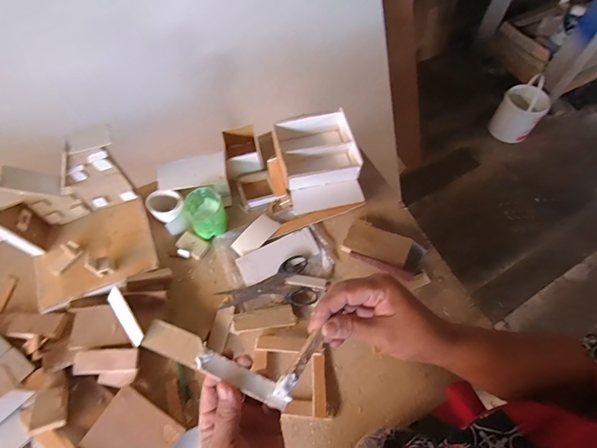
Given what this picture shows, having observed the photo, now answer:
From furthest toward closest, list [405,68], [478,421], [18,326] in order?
[405,68] → [18,326] → [478,421]

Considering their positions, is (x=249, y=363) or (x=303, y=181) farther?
(x=303, y=181)

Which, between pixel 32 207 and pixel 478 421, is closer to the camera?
pixel 478 421

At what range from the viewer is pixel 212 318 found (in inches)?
20.10

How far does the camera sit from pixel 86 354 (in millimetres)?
462

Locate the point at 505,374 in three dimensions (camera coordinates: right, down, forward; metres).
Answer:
(0.194, 0.141, 0.319)

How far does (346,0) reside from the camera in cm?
112.1

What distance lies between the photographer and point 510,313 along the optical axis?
4.489ft

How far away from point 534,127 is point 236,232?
1.952 m

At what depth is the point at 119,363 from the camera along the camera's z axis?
0.460 m

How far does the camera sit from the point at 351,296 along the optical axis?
0.309 m

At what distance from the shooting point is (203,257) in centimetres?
56.0

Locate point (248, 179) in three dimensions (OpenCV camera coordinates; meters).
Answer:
(-0.092, -0.083, 0.630)

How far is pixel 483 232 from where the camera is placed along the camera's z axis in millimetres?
1751

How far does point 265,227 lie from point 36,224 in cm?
36.3

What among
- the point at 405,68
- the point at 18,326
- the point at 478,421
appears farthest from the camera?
the point at 405,68

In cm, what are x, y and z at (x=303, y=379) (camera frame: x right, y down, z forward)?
(0.7, 21.6, 47.3)

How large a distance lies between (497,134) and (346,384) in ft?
6.663

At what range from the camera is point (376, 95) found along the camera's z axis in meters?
1.276

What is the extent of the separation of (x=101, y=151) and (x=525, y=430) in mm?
565

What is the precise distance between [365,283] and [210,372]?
0.530ft

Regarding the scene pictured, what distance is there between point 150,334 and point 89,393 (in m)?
0.106

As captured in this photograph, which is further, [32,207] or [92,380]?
[32,207]
